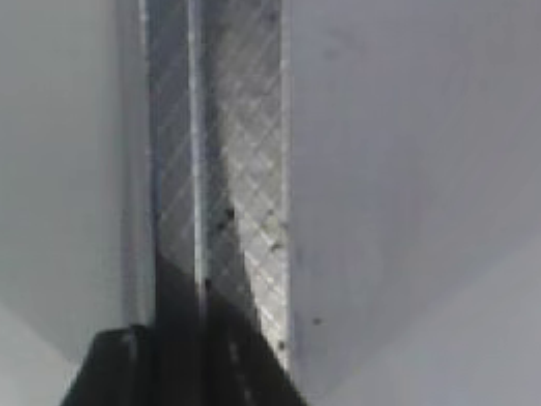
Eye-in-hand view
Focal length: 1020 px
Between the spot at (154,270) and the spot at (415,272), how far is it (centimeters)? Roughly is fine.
3 cm

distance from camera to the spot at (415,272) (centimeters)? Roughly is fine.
12 cm

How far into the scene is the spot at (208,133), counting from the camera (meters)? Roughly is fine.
0.11 m

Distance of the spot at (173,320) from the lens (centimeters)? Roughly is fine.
11 cm

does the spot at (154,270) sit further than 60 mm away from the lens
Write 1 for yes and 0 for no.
1

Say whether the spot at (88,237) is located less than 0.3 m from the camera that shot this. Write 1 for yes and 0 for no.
1

